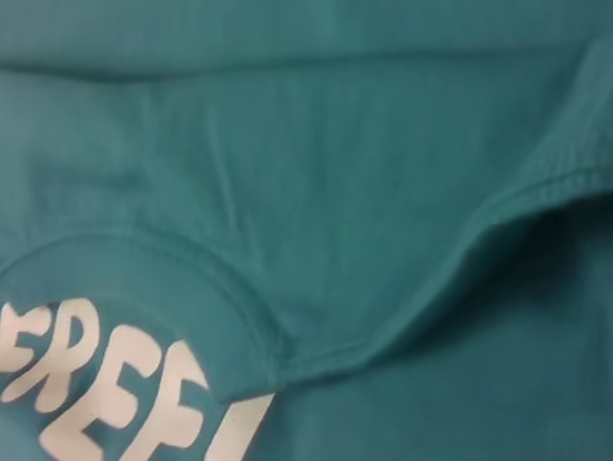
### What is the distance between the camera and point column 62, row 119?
About 37.7 centimetres from the camera.

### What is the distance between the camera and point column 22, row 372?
About 40.2 centimetres from the camera.

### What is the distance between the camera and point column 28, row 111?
About 39.4 centimetres from the camera.

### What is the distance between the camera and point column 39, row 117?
About 38.9 centimetres from the camera.

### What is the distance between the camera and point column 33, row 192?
About 40.1 centimetres from the camera.

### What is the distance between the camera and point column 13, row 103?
About 40.4 centimetres from the camera.

